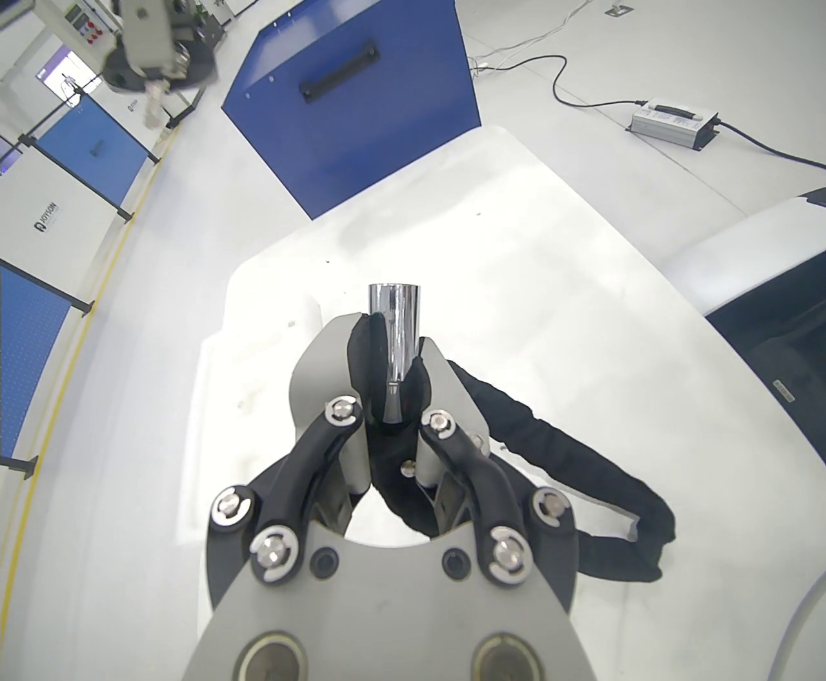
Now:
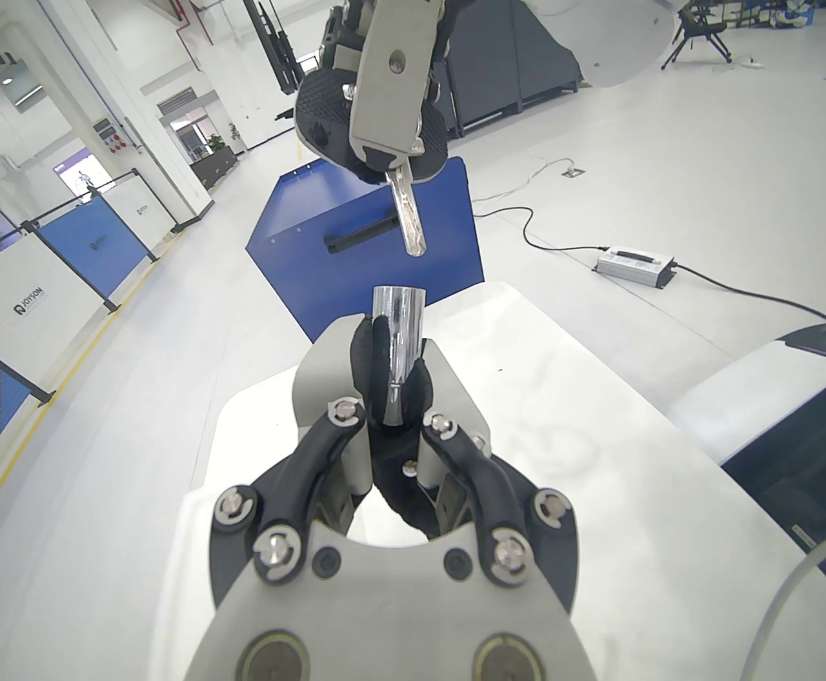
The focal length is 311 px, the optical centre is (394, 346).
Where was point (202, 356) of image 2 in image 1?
[219, 254]
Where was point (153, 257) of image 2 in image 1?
[155, 158]
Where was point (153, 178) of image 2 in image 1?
hidden
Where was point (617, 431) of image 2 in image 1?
[579, 255]
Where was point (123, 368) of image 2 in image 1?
[149, 273]
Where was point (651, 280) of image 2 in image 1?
[689, 140]
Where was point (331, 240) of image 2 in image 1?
[306, 87]
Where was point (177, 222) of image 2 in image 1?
[170, 115]
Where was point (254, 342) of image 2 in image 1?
[266, 236]
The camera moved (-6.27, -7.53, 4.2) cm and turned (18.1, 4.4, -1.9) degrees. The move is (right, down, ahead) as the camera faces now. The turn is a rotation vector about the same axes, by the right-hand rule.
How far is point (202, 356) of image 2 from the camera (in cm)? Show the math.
Same point in image 1: (219, 254)
Lens distortion: small
With the camera's turn undone = (219, 254) rotated by (-18.1, -4.4, 1.9) degrees = (196, 347)
Parallax in y = 347 - 356 = -9 px, too small to triangulate
Depth: about 202.3 cm
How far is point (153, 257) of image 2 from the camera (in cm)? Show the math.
Same point in image 1: (155, 158)
Lens distortion: too large to triangulate
Depth: about 450.6 cm
